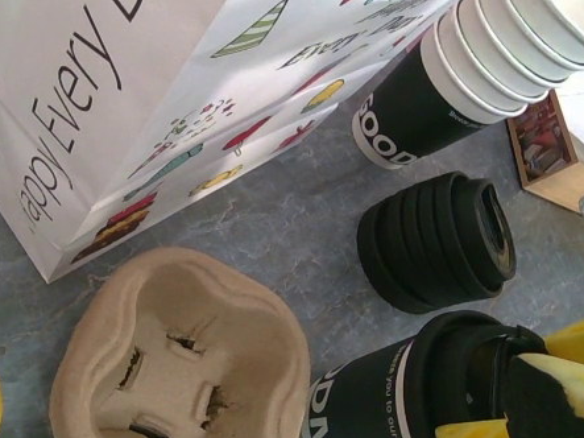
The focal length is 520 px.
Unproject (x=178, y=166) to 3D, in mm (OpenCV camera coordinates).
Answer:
(-49, -22, 218)

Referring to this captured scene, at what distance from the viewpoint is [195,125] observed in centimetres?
17.2

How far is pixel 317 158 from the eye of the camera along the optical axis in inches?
15.79

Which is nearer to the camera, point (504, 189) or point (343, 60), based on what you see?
point (343, 60)

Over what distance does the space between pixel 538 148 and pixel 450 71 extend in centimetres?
23.7

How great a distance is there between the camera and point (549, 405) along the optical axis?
85mm

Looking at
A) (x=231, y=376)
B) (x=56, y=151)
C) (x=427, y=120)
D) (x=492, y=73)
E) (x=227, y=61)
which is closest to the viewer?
(x=227, y=61)

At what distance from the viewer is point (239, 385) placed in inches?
10.22

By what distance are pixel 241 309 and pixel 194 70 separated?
151 mm

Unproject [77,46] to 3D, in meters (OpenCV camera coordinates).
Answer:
(-0.058, -0.047, 0.134)

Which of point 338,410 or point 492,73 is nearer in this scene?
point 338,410

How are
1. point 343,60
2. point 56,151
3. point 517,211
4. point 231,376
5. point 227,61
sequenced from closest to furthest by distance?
1. point 227,61
2. point 56,151
3. point 343,60
4. point 231,376
5. point 517,211

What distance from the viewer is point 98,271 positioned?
278 mm

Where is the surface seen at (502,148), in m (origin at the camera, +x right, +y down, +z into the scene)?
(0.215, -0.073, 0.551)

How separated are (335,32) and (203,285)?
0.131 metres

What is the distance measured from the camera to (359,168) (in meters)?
0.423

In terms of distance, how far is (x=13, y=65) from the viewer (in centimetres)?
16.2

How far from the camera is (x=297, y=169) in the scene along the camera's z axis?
1.270ft

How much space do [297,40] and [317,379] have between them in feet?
0.767

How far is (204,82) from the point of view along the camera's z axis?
0.135 metres

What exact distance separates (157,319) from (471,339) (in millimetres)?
148

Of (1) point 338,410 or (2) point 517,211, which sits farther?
(2) point 517,211

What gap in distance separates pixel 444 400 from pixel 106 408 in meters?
0.147
